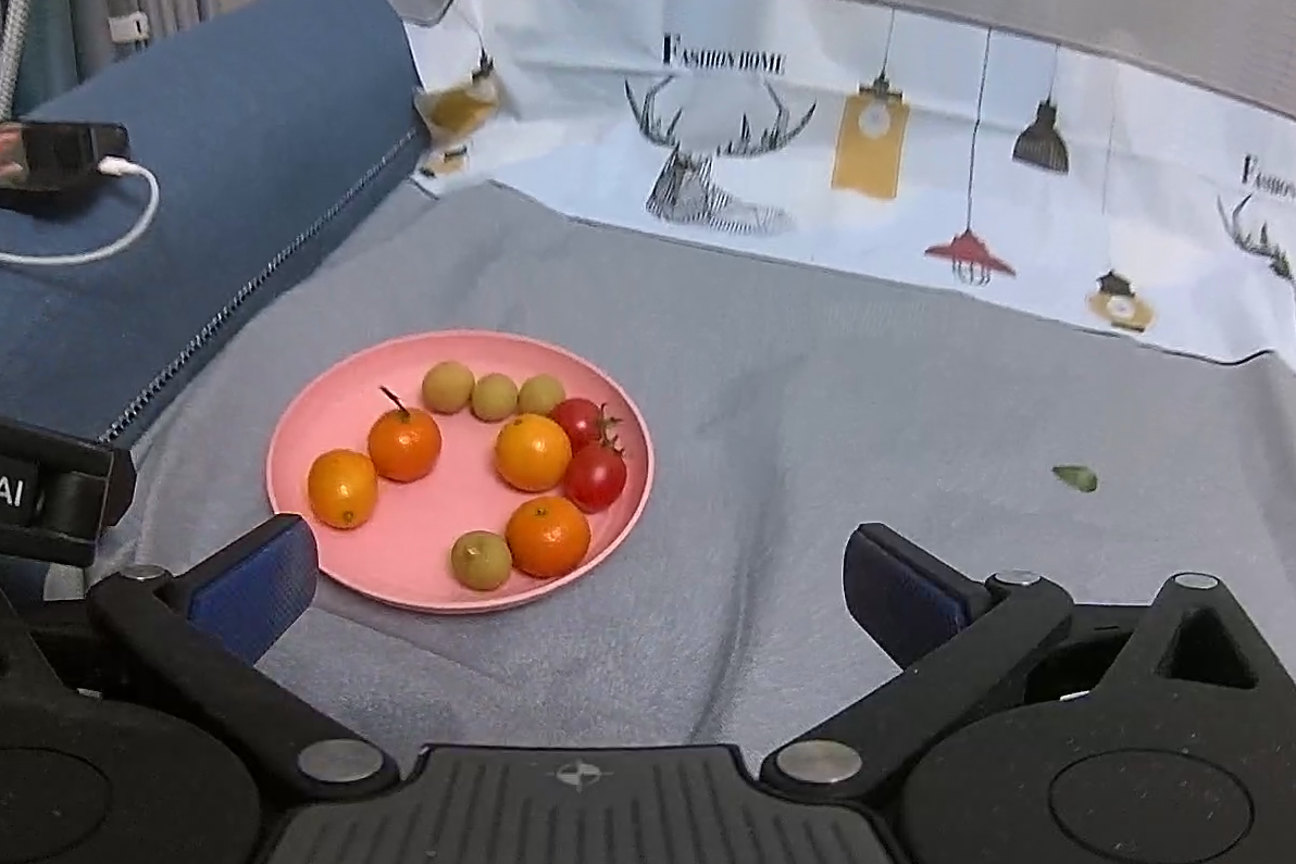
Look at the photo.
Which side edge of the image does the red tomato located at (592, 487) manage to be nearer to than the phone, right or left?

right

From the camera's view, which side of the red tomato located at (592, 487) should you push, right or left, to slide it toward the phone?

right

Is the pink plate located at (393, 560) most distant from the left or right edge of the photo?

right

